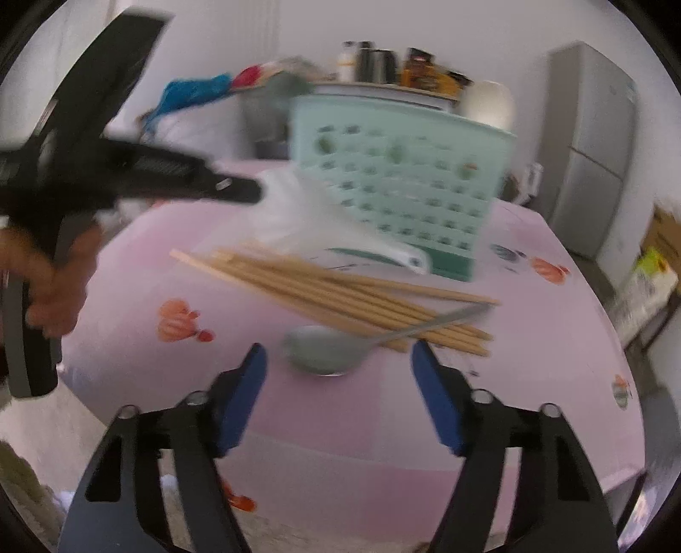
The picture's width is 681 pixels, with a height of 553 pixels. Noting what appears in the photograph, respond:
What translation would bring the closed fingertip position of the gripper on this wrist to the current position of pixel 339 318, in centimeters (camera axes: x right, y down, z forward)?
(0.1, -1.0, 5.3)

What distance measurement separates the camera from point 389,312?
0.607 ft

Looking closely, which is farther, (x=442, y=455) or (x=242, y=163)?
(x=242, y=163)

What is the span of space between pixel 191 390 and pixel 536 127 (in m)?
2.55

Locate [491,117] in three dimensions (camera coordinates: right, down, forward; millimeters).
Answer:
(130, -138, 160)

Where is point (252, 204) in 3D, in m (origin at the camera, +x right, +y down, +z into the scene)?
(-0.060, -0.055, 0.174)

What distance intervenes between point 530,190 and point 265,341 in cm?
230.7

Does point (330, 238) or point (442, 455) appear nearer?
point (442, 455)

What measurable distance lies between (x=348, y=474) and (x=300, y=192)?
0.18 m

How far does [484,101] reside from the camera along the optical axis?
16.1 cm

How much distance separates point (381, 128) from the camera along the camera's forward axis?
0.578 ft

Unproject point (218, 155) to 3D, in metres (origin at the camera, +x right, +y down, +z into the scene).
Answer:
(-0.487, -0.517, 0.911)

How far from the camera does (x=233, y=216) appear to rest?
0.30 m

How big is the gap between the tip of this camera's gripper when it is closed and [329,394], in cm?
2.8

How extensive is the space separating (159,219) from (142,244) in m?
0.07

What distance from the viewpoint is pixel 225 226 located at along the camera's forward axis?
0.925 ft

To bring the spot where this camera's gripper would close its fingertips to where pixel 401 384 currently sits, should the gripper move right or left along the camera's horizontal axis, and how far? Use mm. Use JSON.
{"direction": "right", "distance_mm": 37}

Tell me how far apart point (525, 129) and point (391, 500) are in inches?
97.11

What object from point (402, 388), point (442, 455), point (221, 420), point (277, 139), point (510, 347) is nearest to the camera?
point (221, 420)

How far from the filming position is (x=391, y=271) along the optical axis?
0.764 ft

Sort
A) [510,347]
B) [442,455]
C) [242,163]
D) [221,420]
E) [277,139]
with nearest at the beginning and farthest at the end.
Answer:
[221,420] → [442,455] → [510,347] → [242,163] → [277,139]

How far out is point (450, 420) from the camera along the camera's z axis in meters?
0.07

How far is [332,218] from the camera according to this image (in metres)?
0.20

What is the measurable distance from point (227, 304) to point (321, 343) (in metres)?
0.08

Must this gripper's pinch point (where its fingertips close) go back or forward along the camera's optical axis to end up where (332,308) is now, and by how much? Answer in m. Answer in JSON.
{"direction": "forward", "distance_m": 0.060}

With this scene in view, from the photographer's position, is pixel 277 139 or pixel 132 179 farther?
pixel 277 139

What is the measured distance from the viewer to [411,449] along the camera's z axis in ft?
0.36
